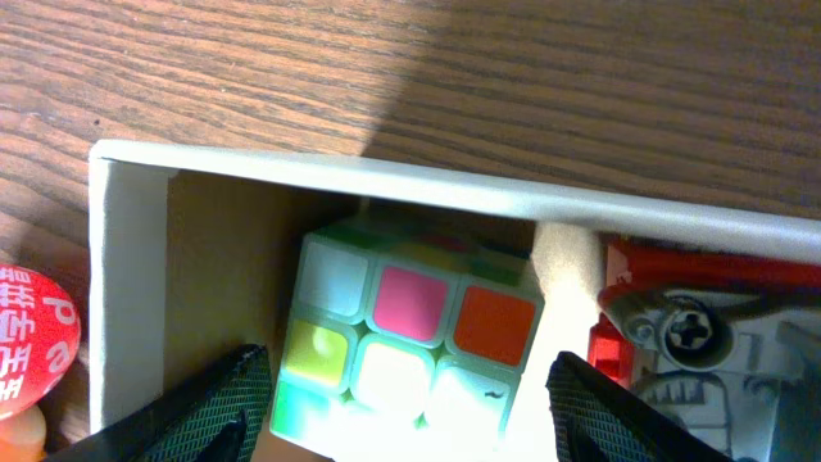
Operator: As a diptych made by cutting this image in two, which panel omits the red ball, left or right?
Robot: right
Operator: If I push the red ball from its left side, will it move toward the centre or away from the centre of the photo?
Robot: toward the centre
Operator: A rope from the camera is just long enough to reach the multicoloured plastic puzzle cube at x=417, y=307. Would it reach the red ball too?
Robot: no
